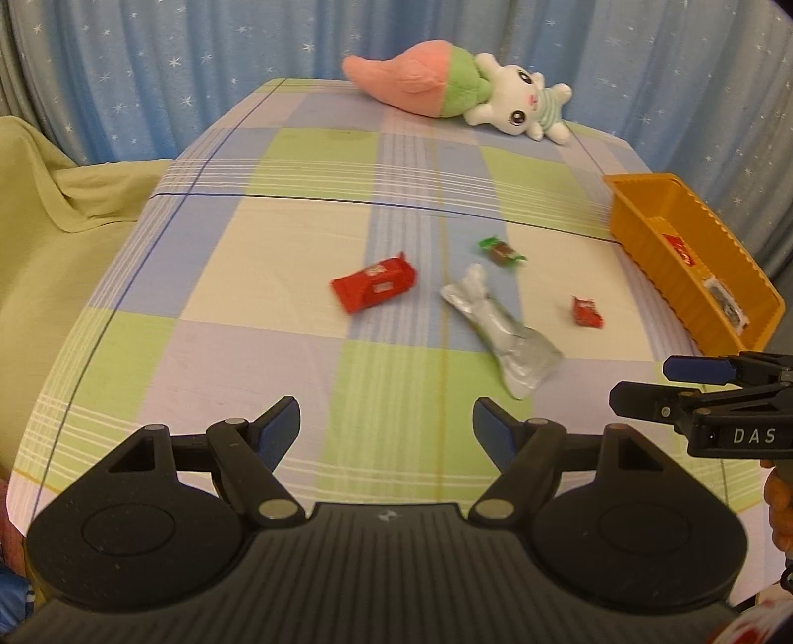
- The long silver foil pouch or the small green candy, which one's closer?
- the long silver foil pouch
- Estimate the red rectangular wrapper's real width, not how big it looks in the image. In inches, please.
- 1.2 inches
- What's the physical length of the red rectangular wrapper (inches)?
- 2.6 inches
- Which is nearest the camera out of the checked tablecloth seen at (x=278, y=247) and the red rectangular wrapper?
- the red rectangular wrapper
